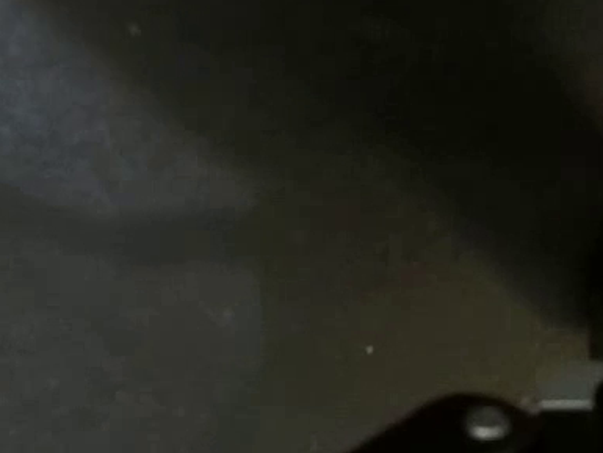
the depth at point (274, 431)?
0.183m
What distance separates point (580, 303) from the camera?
0.171m
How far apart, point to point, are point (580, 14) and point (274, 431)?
0.080m
